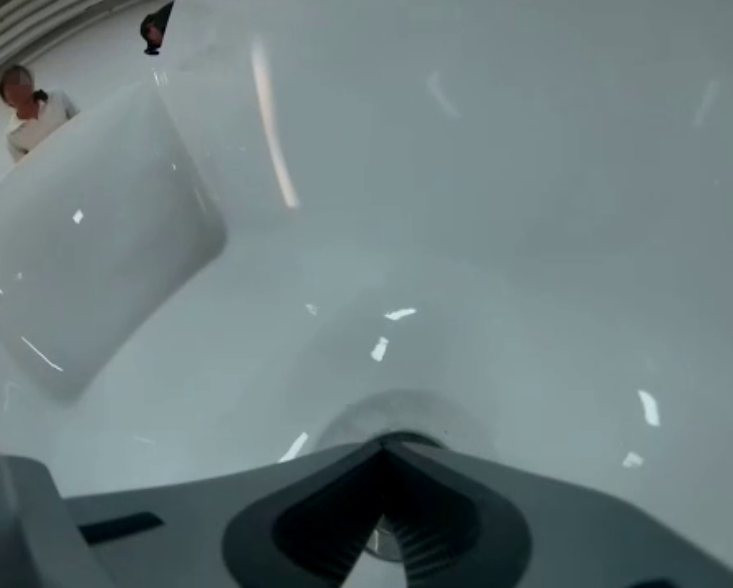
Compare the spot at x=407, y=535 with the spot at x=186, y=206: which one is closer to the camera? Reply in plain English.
Looks like the spot at x=407, y=535.
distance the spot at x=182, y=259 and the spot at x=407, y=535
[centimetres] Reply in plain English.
My estimate is 56.8 centimeters.
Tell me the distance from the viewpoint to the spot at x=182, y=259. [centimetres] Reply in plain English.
Somewhere near 45.3 centimeters.
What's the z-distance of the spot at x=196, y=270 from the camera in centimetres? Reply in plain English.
Around 46.7 centimeters.
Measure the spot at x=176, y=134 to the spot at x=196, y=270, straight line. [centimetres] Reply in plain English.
About 27.1 centimeters.
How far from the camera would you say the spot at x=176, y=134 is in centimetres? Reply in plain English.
The depth is 38.2 centimeters.
